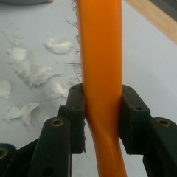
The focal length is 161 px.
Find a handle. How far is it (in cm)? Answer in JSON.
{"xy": [101, 55], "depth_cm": 8.4}
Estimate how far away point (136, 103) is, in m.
0.081
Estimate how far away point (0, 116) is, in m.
0.234
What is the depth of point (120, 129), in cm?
9.2
